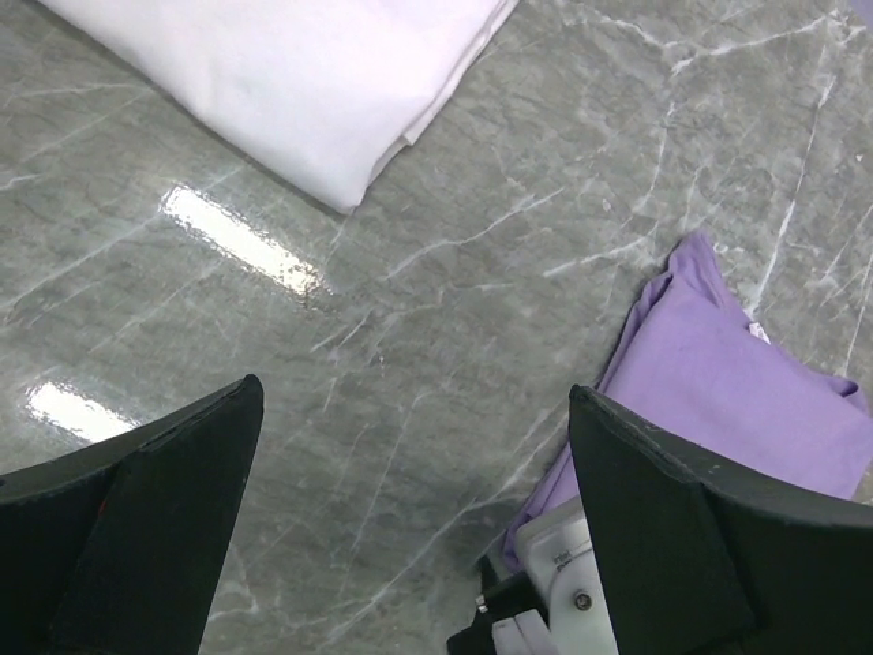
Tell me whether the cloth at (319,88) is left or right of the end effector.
Left

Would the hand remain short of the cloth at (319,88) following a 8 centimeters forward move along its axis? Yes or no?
Yes

